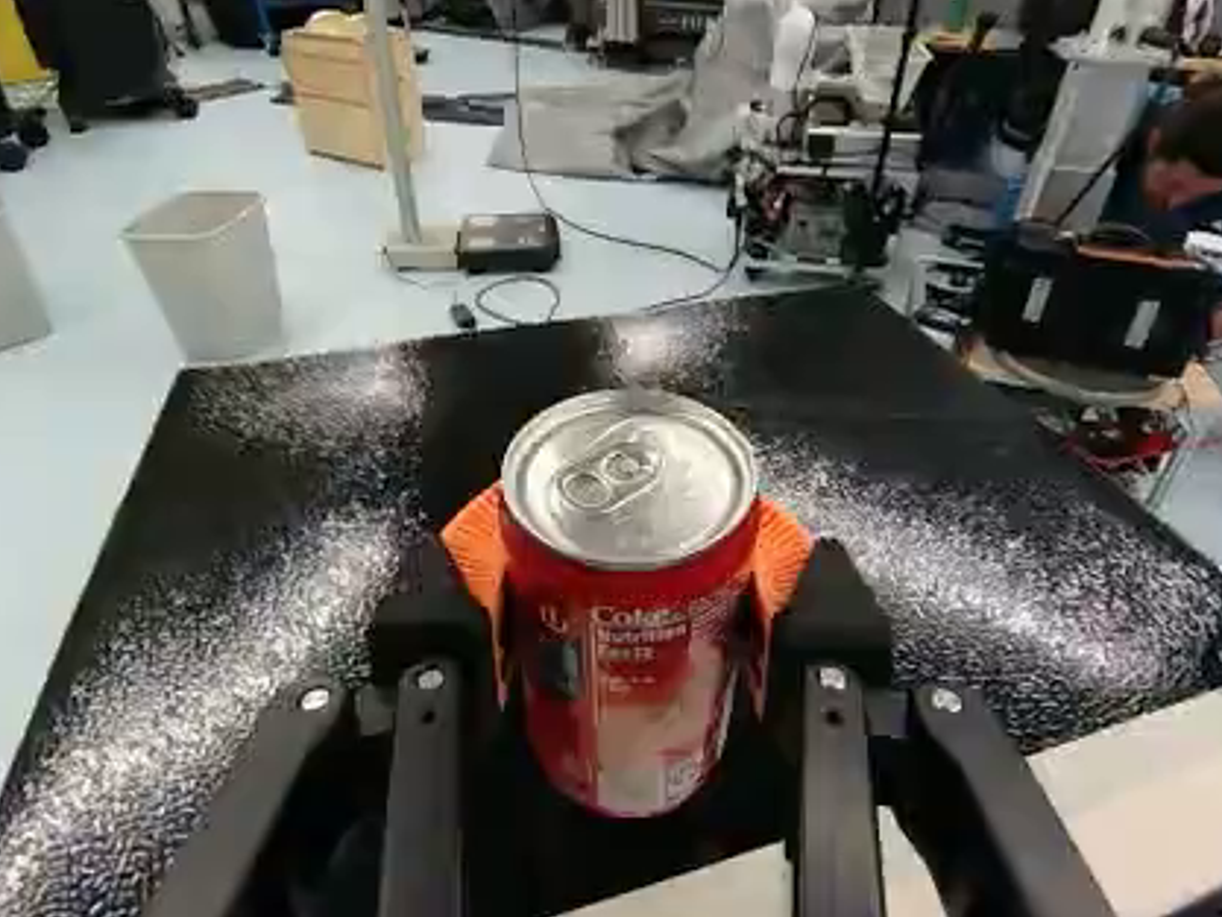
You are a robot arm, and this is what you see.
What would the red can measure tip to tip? 0.115 m
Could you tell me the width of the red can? 0.049 m
